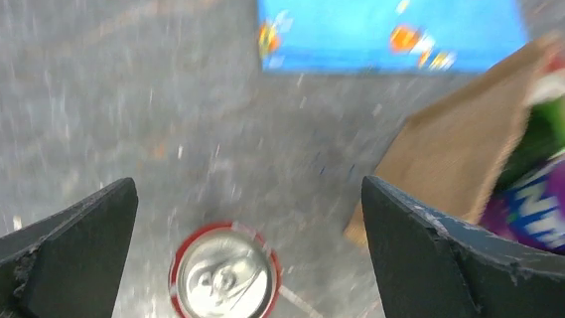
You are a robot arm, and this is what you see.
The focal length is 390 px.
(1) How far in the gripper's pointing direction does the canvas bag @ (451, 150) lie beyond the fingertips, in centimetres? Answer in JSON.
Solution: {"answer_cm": 7.5}
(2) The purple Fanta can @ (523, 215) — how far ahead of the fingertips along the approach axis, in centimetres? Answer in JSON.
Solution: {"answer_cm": 5.1}
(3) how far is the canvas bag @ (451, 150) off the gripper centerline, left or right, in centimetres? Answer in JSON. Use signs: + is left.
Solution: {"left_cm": -13.5}
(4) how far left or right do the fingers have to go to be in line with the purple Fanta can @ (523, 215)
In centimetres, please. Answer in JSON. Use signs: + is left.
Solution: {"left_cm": -19.9}
